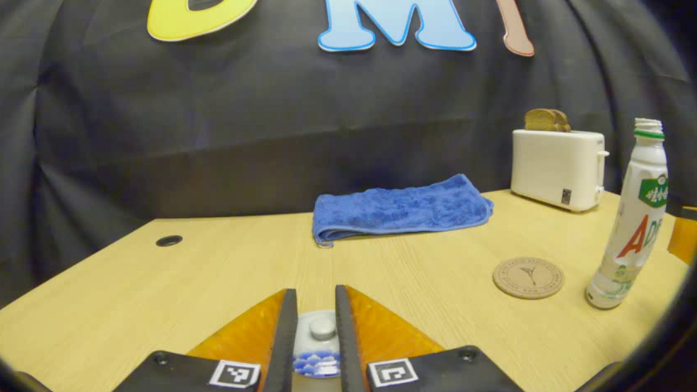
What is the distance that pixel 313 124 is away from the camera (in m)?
0.535

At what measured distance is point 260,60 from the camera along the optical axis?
48.1 cm

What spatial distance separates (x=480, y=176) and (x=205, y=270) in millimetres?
642

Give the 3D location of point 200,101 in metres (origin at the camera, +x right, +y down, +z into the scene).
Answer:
(-0.333, -0.242, 0.489)

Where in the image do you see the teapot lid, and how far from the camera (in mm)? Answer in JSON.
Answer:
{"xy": [319, 350], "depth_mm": 96}

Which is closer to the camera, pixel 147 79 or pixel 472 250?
pixel 472 250

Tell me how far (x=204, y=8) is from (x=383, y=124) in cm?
56.2

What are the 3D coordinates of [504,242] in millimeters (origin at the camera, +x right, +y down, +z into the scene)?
(247, 86, 356)

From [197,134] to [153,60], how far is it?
26.8cm

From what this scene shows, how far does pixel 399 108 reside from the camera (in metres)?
0.541

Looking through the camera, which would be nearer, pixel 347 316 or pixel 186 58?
pixel 347 316

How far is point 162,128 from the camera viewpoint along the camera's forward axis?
1.605 ft

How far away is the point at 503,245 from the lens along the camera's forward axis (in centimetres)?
34.7

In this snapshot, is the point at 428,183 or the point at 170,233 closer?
the point at 170,233

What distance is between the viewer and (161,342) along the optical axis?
0.167 metres

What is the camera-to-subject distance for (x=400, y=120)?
54.9 centimetres

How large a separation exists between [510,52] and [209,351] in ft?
2.756

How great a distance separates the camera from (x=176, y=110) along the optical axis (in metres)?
0.484
